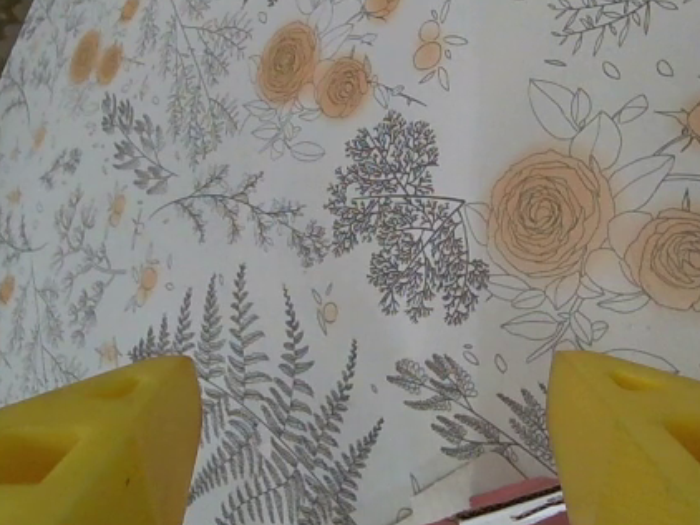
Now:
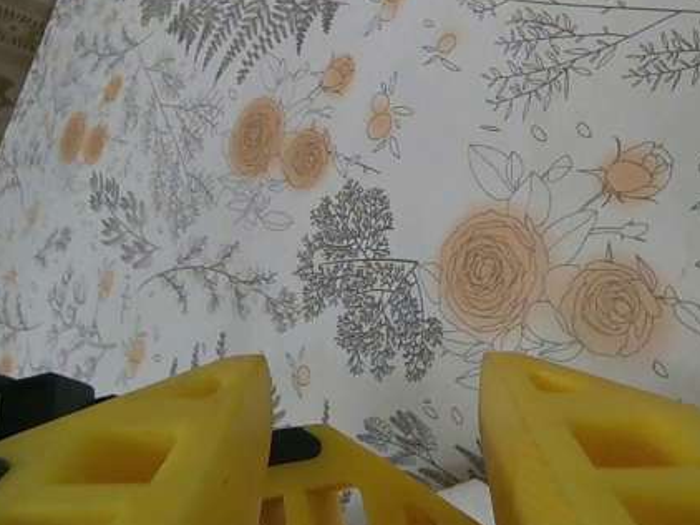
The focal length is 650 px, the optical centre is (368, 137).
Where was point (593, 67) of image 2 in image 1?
[679, 1]
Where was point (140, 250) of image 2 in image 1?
[154, 175]
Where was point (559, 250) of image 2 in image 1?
[628, 195]
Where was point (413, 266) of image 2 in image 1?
[459, 205]
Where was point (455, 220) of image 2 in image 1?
[509, 158]
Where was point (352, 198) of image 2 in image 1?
[393, 131]
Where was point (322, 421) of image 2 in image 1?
[349, 359]
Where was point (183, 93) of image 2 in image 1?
[207, 15]
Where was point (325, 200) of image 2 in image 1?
[363, 131]
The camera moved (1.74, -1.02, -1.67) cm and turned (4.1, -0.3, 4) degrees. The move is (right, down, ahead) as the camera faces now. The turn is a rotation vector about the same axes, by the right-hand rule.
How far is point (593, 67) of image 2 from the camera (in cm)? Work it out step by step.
Match in image 1: (679, 1)
Lens distortion: small
Corrected for the turn = (679, 1) rotated by (-4.1, 0.3, -4) degrees = (670, 27)
Disparity in x = 670 - 593 = 77 px
Pixels from centre = 670 - 368 = 302 px
Depth = (focal length × move right - pixels from centre × move ahead) / disparity = (650 × 1.74 - 302 × (-1.67)) / 77 = (1131 - (-504.34)) / 77 = 1635.34 / 77 = 21.2 cm
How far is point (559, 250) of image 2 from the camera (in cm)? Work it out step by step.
Match in image 1: (628, 195)
Lens distortion: small
Corrected for the turn = (628, 195) rotated by (-4.1, 0.3, -4) degrees = (639, 224)
Disparity in x = 639 - 559 = 80 px
Pixels from centre = 639 - 368 = 271 px
Depth = (focal length × move right - pixels from centre × move ahead) / disparity = (650 × 1.74 - 271 × (-1.67)) / 80 = (1131 - (-452.57)) / 80 = 1583.57 / 80 = 19.8 cm
